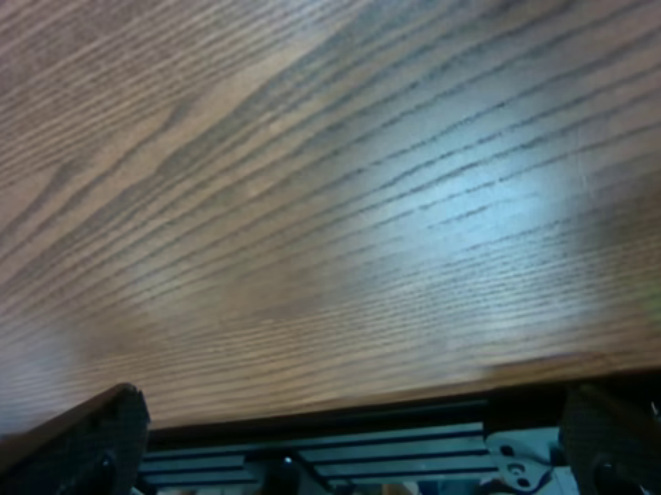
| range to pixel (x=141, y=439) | 9.8 cm |
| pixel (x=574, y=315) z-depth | 20.0 cm |
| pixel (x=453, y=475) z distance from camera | 27.9 cm |
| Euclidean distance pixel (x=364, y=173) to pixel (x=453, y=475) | 21.1 cm |
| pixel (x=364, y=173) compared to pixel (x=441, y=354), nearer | pixel (x=364, y=173) |
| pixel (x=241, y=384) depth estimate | 29.5 cm |
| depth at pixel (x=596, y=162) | 15.4 cm |
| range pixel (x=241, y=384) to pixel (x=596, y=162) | 24.0 cm |
